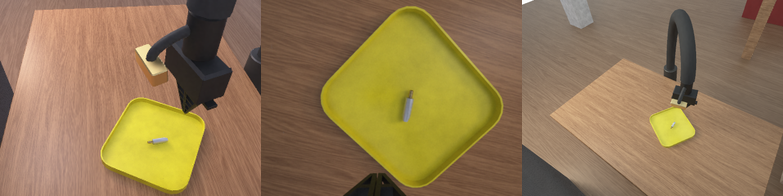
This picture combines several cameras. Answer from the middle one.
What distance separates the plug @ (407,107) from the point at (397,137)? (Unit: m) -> 0.050 meters.
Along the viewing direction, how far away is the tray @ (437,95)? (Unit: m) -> 0.237 meters.
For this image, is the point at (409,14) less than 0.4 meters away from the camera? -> Yes.
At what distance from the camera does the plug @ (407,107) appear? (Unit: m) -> 0.227 meters.
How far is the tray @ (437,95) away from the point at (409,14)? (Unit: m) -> 0.111 meters.
